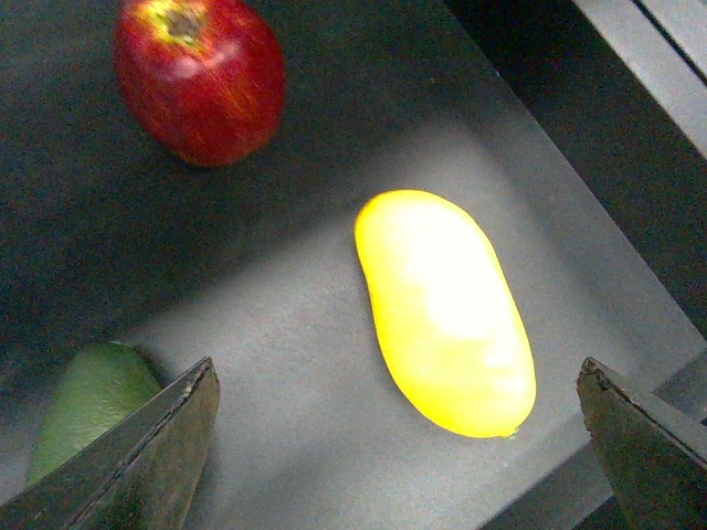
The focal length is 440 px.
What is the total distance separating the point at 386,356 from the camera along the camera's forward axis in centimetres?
19.7

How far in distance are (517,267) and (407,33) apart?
151mm

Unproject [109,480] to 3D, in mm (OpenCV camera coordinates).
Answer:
(-36, 31, 65)

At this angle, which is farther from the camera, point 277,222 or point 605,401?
point 277,222

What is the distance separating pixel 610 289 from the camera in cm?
23.7

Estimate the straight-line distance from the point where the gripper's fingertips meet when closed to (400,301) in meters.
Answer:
0.086

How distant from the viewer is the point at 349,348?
22.1cm

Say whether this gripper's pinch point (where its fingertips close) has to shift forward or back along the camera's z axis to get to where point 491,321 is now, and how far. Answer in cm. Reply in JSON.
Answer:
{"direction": "forward", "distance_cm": 7.4}

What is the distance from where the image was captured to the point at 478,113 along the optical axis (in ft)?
0.826

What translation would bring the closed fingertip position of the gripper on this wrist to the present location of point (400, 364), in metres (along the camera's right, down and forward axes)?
(0.012, 0.018, 0.087)

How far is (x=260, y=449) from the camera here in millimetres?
205

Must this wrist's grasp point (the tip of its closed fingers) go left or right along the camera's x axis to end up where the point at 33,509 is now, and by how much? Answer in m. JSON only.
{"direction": "left", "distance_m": 0.050}

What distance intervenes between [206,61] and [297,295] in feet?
0.369

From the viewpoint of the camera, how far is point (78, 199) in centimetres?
22.0

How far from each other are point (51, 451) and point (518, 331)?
182 mm

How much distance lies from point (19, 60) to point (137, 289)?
0.137m

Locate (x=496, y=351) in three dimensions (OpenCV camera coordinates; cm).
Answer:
(5.6, 3.2, 17.2)

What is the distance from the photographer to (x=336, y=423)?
0.212 m

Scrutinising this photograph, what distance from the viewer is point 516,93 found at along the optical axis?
10.04 inches

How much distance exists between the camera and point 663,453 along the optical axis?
0.244 ft

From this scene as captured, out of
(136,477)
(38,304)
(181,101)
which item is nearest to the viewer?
(136,477)

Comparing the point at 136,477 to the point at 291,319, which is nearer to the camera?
the point at 136,477

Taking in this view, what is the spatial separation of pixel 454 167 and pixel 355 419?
0.473 feet

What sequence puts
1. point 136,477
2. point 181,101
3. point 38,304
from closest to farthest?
point 136,477, point 181,101, point 38,304

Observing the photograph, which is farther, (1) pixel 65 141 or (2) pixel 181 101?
(1) pixel 65 141

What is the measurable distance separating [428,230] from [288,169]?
8.9 centimetres

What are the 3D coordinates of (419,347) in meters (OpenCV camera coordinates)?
(0.027, 0.031, 0.180)
